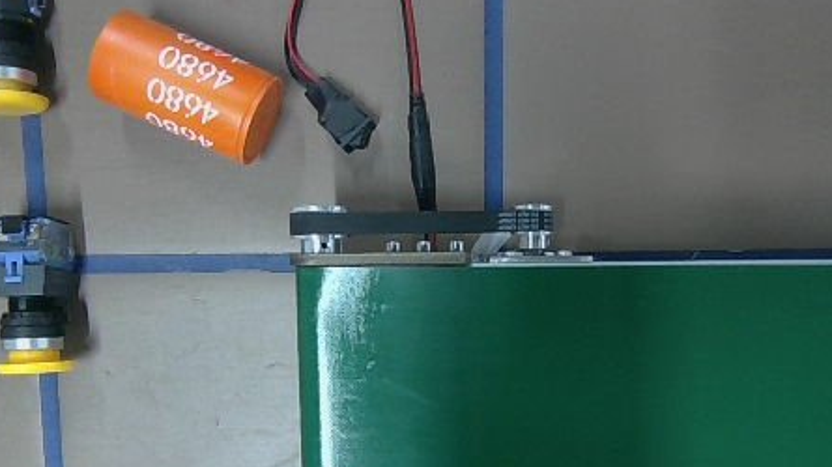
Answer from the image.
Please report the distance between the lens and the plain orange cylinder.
402mm
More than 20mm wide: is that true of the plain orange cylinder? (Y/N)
Y
